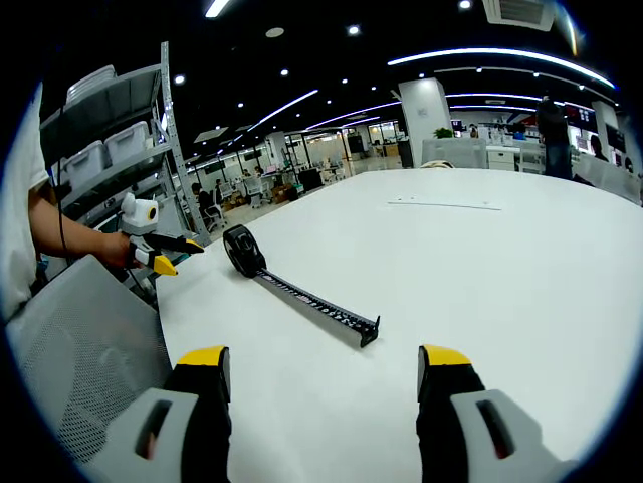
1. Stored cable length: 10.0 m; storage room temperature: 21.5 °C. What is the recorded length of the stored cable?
The recorded length of the stored cable is 10.0 m.
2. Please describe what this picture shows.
A partly extended black tape measure lies on a white table in a large office, with the yellow-tipped jaws of a gripper in the foreground and a person holding another yellow-tipped device on the left.
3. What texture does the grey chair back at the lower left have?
It has a fine mesh texture with many small holes.
4. Would you say the spot at pixel column 209, row 362 lies more than 200 millimetres from where the camera is? Reply YES or NO.
NO
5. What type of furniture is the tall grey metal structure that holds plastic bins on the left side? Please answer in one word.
Shelf
